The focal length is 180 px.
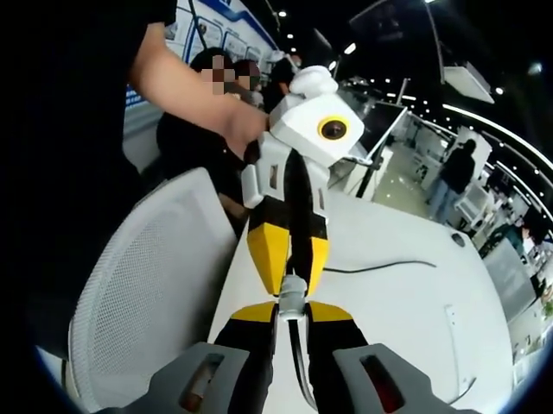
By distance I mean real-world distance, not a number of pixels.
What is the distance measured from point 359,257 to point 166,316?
42.8 centimetres

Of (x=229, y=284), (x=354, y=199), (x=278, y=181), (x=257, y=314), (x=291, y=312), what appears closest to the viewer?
(x=257, y=314)

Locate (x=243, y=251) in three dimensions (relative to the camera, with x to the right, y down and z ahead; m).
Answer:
(-0.087, 0.078, 0.370)

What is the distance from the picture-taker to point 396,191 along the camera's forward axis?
2.78m

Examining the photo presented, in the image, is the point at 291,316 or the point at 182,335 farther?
the point at 182,335

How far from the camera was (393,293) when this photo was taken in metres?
0.34

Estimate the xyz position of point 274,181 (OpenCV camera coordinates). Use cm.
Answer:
(-0.9, -2.7, 15.1)

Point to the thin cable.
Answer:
(300,359)

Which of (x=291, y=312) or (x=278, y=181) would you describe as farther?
(x=278, y=181)

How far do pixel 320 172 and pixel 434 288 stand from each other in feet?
1.66

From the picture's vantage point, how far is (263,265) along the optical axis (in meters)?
0.12

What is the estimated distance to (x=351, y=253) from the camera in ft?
1.40

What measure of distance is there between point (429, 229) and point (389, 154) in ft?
4.52

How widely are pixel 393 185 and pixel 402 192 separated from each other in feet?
0.80

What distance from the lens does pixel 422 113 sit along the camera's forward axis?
357.4 cm

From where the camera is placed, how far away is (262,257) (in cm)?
12.6

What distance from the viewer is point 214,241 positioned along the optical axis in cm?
35.9

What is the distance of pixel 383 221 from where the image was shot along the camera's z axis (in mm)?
568
